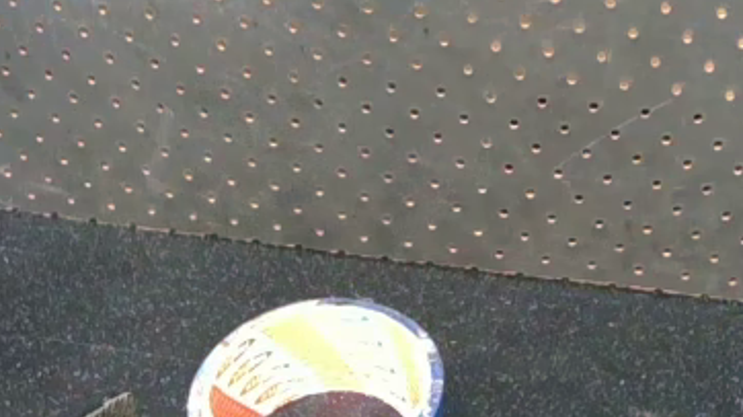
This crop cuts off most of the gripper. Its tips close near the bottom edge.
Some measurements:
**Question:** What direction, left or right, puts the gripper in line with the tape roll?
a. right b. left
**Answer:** b

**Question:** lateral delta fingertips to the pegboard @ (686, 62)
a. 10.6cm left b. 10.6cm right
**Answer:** b

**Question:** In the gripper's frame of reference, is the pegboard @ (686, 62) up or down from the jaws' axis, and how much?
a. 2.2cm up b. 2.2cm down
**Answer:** b

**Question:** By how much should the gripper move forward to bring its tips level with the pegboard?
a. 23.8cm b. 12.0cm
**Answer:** a

